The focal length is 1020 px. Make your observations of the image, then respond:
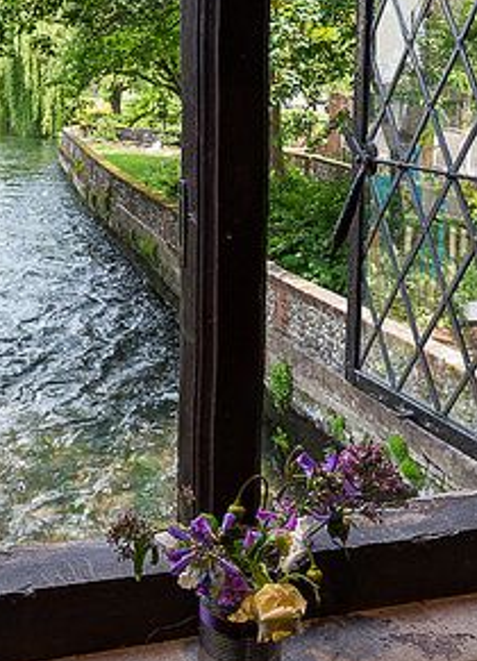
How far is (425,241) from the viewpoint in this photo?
2.80m

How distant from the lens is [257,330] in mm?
1489

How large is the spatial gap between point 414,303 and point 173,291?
21.3 feet

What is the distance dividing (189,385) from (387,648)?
48cm

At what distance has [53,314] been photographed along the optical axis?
8.92 metres

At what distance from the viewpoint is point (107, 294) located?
31.3 feet

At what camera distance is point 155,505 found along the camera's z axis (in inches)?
214

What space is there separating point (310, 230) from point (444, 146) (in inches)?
213

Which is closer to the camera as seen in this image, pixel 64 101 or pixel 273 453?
pixel 273 453

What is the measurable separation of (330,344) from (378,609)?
4003 millimetres

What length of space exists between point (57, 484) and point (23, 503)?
27 centimetres

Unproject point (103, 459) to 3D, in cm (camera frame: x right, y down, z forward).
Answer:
(-79, 75, 603)

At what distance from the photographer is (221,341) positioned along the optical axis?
58.1 inches

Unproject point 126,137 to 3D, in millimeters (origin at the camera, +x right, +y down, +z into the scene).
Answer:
(-2142, -3682, 19154)

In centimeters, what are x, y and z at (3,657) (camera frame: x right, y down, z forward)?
(-32, 45, 143)

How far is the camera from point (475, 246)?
8.48ft

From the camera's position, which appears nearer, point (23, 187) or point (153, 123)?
point (153, 123)

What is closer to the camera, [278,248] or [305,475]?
[305,475]

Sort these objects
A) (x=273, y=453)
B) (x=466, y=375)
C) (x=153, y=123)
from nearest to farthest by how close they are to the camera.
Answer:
(x=466, y=375) < (x=273, y=453) < (x=153, y=123)

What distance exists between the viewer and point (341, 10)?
747cm

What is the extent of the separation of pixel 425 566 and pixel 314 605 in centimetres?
20

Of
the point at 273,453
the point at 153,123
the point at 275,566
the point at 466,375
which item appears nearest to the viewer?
the point at 275,566

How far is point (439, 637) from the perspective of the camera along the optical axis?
1562 mm
